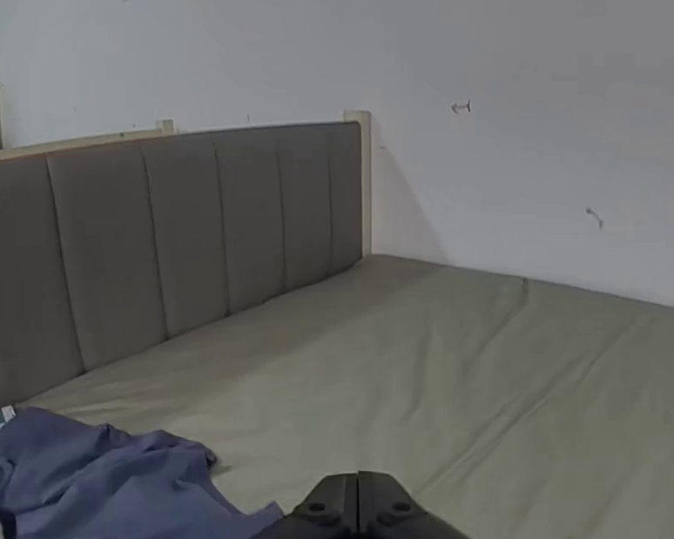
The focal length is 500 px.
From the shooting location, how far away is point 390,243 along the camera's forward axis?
1317 millimetres

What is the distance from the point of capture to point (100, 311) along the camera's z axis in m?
0.726

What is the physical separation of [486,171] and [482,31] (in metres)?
0.327

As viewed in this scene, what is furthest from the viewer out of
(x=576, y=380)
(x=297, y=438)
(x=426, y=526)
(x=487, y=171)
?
(x=487, y=171)

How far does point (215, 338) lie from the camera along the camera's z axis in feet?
2.767

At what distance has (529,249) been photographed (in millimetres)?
1090

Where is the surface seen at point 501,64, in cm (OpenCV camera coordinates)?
(36.6, -46.4, 101.2)

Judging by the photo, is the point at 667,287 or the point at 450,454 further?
the point at 667,287

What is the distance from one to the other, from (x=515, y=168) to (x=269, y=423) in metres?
0.797

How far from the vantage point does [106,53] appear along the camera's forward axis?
1.950m

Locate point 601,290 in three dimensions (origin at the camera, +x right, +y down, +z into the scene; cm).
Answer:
(59.2, 4.6, 100.7)

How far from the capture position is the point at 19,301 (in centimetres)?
61.3

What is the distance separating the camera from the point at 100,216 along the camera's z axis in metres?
0.700

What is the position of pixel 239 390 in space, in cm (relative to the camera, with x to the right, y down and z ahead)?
(-14.0, 17.1, 68.1)

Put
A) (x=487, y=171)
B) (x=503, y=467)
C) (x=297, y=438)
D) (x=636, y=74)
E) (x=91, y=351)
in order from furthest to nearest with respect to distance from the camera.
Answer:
(x=487, y=171)
(x=636, y=74)
(x=91, y=351)
(x=297, y=438)
(x=503, y=467)

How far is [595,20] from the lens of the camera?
2.815ft

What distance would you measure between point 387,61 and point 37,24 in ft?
8.030

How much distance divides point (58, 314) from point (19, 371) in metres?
0.105

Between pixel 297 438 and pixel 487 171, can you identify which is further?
pixel 487 171

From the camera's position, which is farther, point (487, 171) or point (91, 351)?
point (487, 171)

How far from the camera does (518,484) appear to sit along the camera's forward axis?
47.0 cm

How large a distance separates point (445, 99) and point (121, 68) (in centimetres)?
149.3

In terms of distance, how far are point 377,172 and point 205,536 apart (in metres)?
1.051
